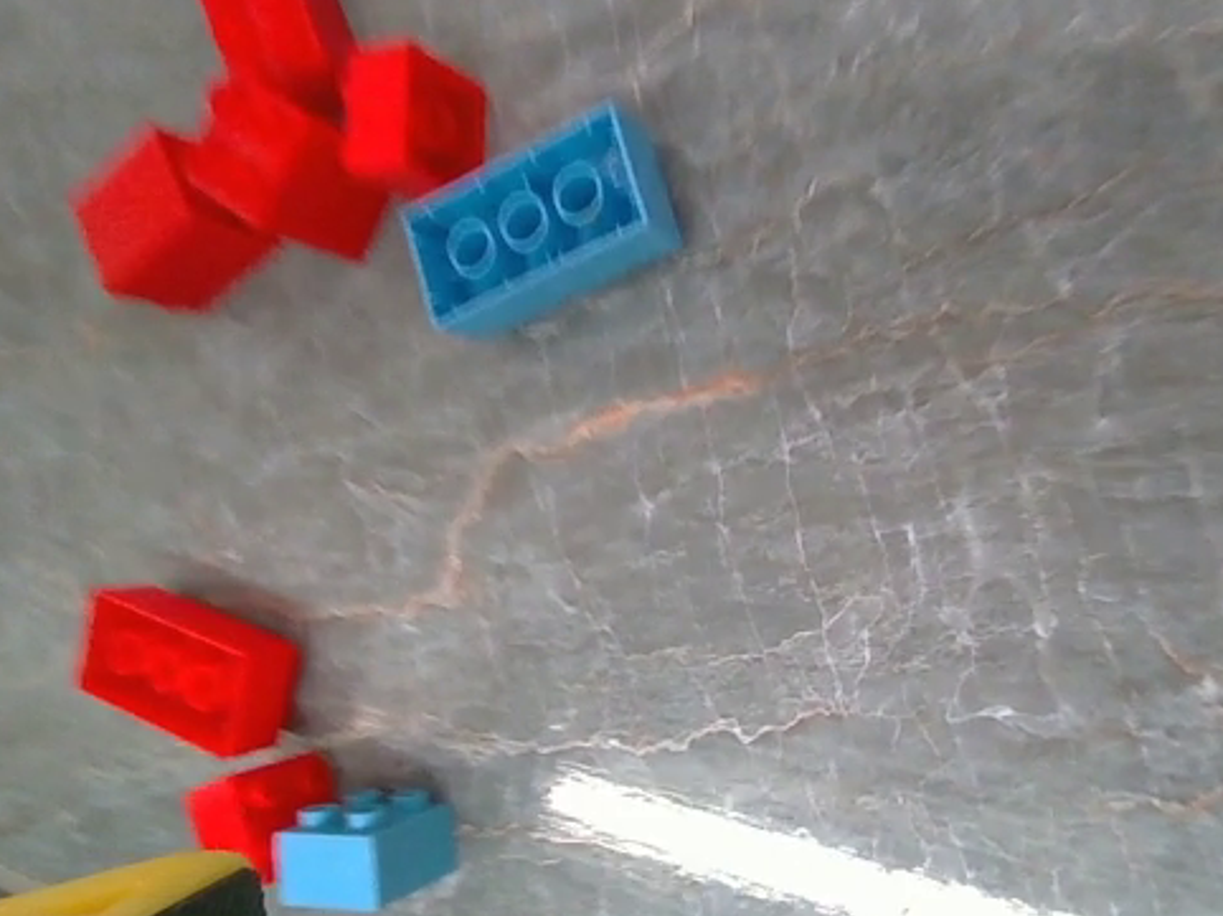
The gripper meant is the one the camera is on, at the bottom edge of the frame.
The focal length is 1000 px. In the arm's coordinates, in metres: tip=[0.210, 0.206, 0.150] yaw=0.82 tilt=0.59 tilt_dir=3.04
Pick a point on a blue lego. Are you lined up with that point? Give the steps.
Blue lego: pixel (554, 222)
Spot straight below the gripper: (991, 685)
Gap right in the image ≈ -0.100 m
Gap up in the image ≈ 0.110 m
Image right, in the arm's axes = (cos(yaw), sin(yaw)) = (cos(0.82), sin(0.82)) = (0.682, 0.731)
Image up, in the arm's axes = (-sin(yaw), cos(yaw)) = (-0.731, 0.682)
Move = gap right * image right + gap up * image up = -0.100 * (0.682, 0.731) + 0.110 * (-0.731, 0.682) = (-0.149, 0.002) m
New position = tip + move = (0.210, 0.206) + (-0.149, 0.002) = (0.061, 0.208) m
Length of the move = sqrt((-0.149)^2 + 0.002^2) = 0.149 m
Lined up (within 0.02 m)? 0.149 >= 0.02, so no
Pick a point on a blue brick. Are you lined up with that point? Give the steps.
Blue brick: pixel (364, 851)
Spot straight below the gripper: (991, 685)
Gap right in the image ≈ -0.149 m
Gap up in the image ≈ -0.045 m
Image right, in the arm's axes = (cos(yaw), sin(yaw)) = (cos(0.82), sin(0.82)) = (0.682, 0.731)
Image up, in the arm's axes = (-sin(yaw), cos(yaw)) = (-0.731, 0.682)
Move = gap right * image right + gap up * image up = -0.149 * (0.682, 0.731) + (-0.045) * (-0.731, 0.682) = (-0.069, -0.140) m
New position = tip + move = (0.210, 0.206) + (-0.069, -0.140) = (0.141, 0.066) m
Length of the move = sqrt((-0.069)^2 + (-0.140)^2) = 0.156 m
Lined up (within 0.02 m)? 0.156 >= 0.02, so no
